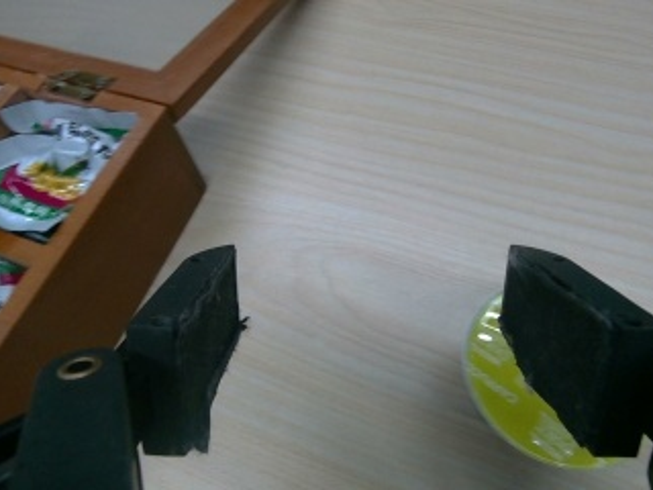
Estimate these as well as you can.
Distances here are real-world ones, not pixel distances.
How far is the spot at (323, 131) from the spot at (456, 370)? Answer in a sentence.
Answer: Measured point to point, the spot at (323, 131) and the spot at (456, 370) are 12.6 cm apart.
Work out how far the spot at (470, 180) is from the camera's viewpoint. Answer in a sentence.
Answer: Seen from the camera, the spot at (470, 180) lies at a depth of 19.8 cm.
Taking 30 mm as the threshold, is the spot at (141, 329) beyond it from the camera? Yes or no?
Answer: yes
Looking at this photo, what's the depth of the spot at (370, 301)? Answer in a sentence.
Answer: The spot at (370, 301) lies at roughly 17.5 cm from the camera.
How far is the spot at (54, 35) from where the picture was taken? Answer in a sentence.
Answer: The range from the camera to the spot at (54, 35) is 26.9 cm.
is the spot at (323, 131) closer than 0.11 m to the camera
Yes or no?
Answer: no
